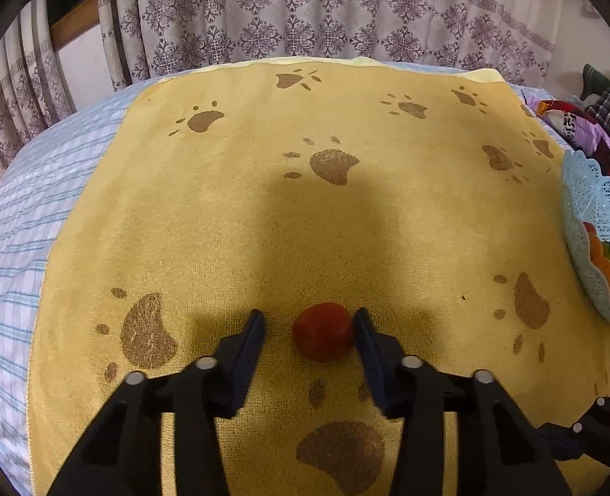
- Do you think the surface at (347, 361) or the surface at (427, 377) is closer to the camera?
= surface at (427, 377)
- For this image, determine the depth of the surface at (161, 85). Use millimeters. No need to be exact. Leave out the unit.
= 273
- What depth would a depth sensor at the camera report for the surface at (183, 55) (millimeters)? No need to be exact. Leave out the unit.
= 437
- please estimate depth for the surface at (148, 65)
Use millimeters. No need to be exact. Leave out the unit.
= 432
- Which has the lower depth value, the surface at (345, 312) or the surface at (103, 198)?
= surface at (345, 312)
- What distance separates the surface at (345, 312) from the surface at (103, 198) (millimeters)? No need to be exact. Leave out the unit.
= 219
